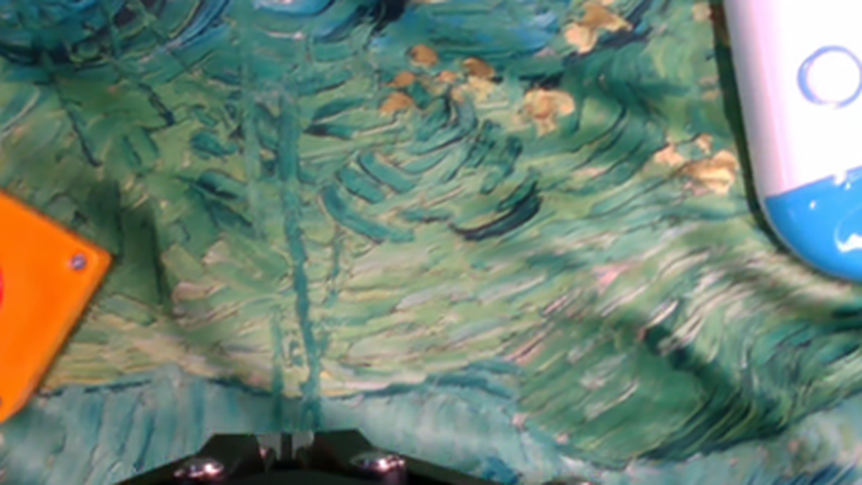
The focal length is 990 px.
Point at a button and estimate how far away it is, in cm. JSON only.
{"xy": [830, 80], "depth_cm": 41.9}
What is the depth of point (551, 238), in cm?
43.6
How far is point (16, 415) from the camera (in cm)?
42.3
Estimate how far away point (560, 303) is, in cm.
43.5
